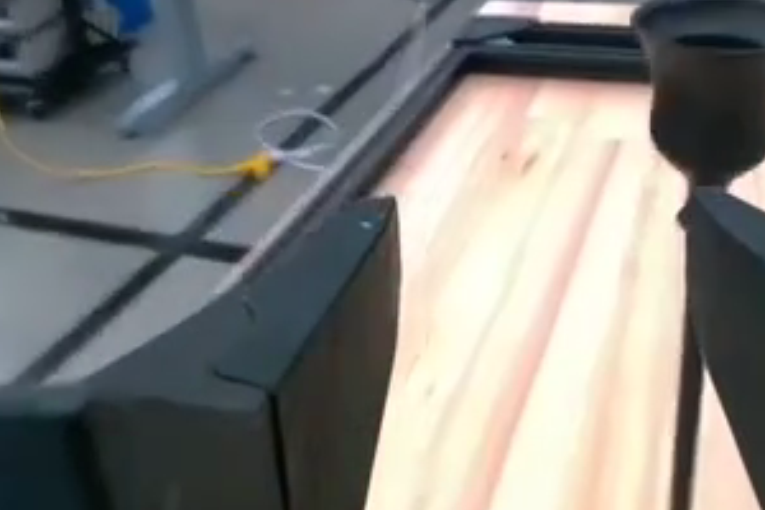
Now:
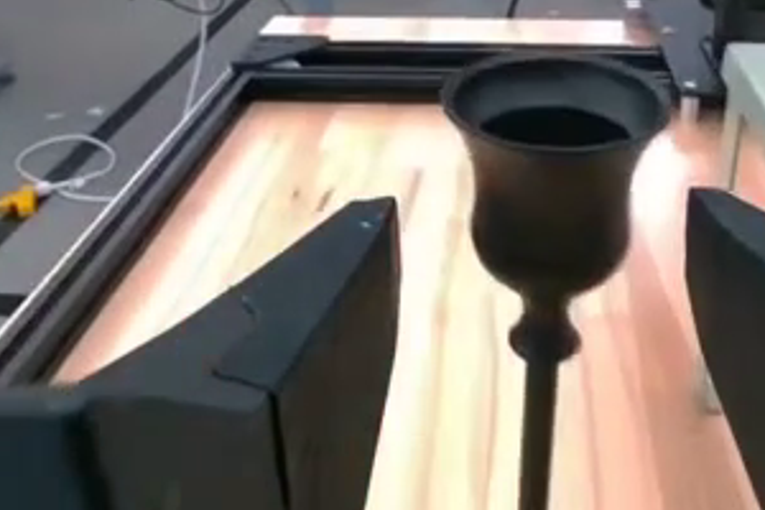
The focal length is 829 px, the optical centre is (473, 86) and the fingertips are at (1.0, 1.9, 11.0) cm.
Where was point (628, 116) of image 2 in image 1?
out of view
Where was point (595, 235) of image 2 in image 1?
[742, 136]
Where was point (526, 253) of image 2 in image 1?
[688, 146]
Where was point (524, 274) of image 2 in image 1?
[685, 162]
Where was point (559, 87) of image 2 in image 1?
[720, 19]
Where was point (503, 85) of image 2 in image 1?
[674, 18]
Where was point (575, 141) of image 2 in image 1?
[721, 47]
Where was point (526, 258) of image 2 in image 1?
[687, 155]
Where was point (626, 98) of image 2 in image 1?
out of view
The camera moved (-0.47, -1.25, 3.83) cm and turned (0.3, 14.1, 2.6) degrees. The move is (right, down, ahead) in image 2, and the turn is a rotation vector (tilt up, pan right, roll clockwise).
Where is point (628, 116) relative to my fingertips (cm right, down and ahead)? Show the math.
Same point in image 1: out of view, so can't triangulate
Depth by eye ≈ 11.0 cm
Right of the camera = (x − centre x) × depth ÷ focal length = (628 − 473) × 11.0 ÷ 829 = 2.1 cm
Down from the camera = (y − centre y) × depth ÷ focal length = (116 − 86) × 11.0 ÷ 829 = 0.4 cm
Offset = (right, down, depth) − fingertips = (2.1, 0.4, 11.0) − (1.0, 1.9, 11.0) = (1.1, -1.5, 0.0) cm
Would closing now pinch that exact spot? maybe
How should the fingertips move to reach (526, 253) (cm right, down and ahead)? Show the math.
Same point in image 1: (688, 146)
Lens distortion: small
Corrected for the turn = (688, 146) rotated by (-0.3, -14.1, -2.6) degrees = (482, 143)
Disparity in y = 143 − 253 = -110 px
Pixels from centre = 143 − 86 = 57 px
Depth = (focal length × move down − pixels from centre × move ahead) ÷ disparity = (829 × (-1.25) − 57 × 3.83) ÷ (-110) = (-1036.25 − 218.31) ÷ (-110) = -1254.56 ÷ (-110) = 11.4 cm
Right of the camera = (x − centre x) × depth ÷ focal length = (526 − 473) × 11.4 ÷ 829 = 0.7 cm
Down from the camera = (y − centre y) × depth ÷ focal length = (253 − 86) × 11.4 ÷ 829 = 2.3 cm
Offset = (right, down, depth) − fingertips = (0.7, 2.3, 11.4) − (1.0, 1.9, 11.0) = (-0.3, 0.4, 0.4) cm
Would closing now pinch that exact spot? yes
